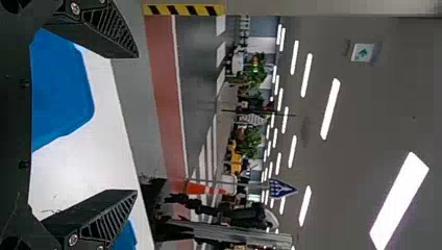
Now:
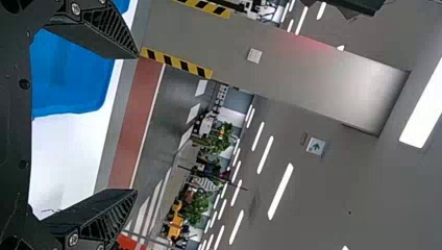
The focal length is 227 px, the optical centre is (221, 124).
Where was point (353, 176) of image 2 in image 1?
[414, 76]
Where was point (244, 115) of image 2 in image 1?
[274, 38]
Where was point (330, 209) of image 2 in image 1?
[389, 118]
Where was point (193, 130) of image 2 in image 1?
[226, 72]
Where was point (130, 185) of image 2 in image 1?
[183, 141]
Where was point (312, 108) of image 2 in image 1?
[350, 11]
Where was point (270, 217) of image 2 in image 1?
[324, 137]
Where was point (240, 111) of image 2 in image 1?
[269, 36]
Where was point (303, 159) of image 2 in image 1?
[350, 71]
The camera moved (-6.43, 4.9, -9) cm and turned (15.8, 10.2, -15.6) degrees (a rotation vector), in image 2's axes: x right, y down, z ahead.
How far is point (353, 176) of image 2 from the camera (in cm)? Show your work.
In image 1: (414, 76)
Lens distortion: small
With the camera's turn undone = (414, 76) rotated by (-15.8, -10.2, 15.6) degrees = (352, 183)
Parallax in y = 183 - 176 = 7 px, too small to triangulate
Depth by eye ≈ 256.9 cm
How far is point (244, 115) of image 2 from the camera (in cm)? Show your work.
In image 1: (274, 38)
Lens distortion: small
With the camera's turn undone = (274, 38) rotated by (-15.8, -10.2, 15.6) degrees = (242, 116)
Parallax in x = 242 - 244 = -2 px, too small to triangulate
Depth by eye ≈ 1352.3 cm
